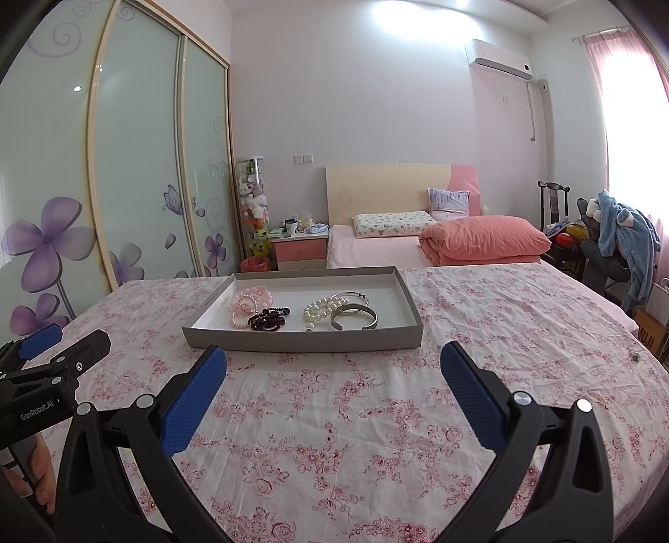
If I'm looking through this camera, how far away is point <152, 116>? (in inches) about 39.6 in
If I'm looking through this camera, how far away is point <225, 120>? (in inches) about 75.9 in
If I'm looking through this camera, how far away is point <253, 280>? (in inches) about 19.4 in
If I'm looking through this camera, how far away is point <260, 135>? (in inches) about 82.0 in
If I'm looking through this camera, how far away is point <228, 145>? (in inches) about 80.3 in
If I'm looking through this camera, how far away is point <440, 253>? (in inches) about 51.4 in
